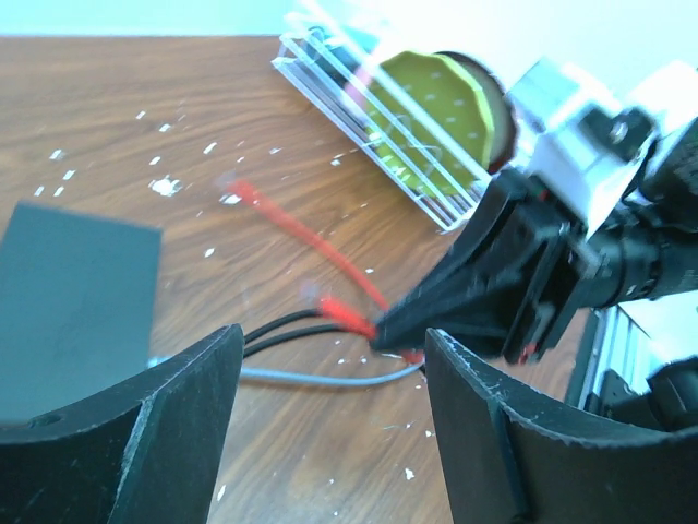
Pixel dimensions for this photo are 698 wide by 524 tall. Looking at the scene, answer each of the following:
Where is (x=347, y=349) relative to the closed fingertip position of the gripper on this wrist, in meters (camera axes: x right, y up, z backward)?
(0.000, -0.058, -0.265)

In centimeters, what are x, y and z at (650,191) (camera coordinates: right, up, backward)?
(16.2, 4.1, -23.1)

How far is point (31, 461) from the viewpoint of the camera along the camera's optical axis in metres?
0.050

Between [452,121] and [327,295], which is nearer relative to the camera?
[327,295]

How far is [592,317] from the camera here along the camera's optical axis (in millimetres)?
717

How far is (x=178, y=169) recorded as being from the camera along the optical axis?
43.5 centimetres

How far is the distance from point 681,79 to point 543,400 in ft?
0.563

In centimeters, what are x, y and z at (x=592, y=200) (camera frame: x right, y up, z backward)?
(10.7, 2.9, -19.1)

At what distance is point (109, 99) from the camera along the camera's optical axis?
0.443 meters

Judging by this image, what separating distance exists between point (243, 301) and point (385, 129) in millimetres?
334

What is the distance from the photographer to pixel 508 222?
217mm

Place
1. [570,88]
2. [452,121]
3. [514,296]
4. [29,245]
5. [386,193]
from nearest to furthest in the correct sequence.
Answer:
[570,88] → [514,296] → [29,245] → [452,121] → [386,193]

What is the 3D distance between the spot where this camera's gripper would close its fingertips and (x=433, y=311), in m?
0.106

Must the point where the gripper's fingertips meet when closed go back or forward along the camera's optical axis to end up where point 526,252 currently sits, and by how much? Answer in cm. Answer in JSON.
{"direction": "forward", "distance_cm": 5.7}

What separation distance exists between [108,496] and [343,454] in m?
0.308

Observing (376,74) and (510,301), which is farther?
(376,74)

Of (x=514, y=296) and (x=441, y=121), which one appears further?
(x=441, y=121)

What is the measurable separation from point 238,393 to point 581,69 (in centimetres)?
70.9

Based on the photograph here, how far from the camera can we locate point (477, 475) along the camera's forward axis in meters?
0.088

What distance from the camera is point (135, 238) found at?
0.337 metres

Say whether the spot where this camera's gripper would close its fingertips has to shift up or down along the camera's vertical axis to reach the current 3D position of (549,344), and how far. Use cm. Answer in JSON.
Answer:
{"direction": "down", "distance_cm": 2.1}

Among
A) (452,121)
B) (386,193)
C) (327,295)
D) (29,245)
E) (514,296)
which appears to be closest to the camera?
(514,296)

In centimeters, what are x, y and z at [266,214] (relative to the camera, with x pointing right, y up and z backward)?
(-9.7, 5.5, -46.2)

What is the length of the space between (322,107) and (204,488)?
1.993 ft

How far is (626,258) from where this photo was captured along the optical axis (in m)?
0.227

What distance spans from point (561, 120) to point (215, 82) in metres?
0.497

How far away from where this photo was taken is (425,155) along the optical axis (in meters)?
0.566
